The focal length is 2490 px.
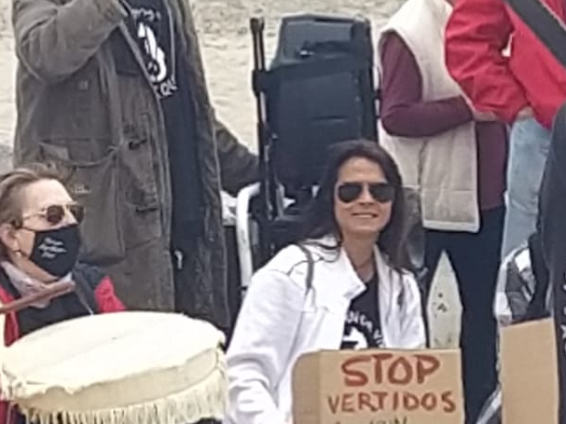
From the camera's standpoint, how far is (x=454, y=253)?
6844 mm

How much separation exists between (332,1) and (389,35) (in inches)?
749

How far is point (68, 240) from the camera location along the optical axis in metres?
5.61

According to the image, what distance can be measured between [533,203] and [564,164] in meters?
2.90

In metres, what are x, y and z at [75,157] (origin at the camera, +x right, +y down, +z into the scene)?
(-0.51, -0.13, 6.15)

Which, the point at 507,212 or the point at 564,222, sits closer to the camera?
the point at 564,222

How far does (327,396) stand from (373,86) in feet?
4.08

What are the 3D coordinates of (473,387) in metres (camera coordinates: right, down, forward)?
(0.52, 0.48, 6.82)

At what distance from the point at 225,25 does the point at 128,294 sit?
17962mm

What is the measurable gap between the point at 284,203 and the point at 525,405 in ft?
3.45

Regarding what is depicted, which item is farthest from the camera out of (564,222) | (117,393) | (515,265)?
(515,265)

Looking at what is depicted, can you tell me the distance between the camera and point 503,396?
20.2ft

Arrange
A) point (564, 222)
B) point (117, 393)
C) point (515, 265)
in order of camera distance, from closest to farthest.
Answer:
1. point (564, 222)
2. point (117, 393)
3. point (515, 265)

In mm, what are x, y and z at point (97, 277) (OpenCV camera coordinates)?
(-433, 153, 5815)

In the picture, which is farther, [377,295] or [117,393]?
[377,295]

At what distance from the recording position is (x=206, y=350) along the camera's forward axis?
18.1 ft

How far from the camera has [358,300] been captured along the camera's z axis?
20.6ft

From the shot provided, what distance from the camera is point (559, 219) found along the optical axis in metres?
3.50

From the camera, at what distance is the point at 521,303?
630 cm

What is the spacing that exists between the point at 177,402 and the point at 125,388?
0.14m

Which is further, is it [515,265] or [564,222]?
[515,265]

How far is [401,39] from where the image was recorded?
684cm

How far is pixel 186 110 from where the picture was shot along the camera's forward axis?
6.35m
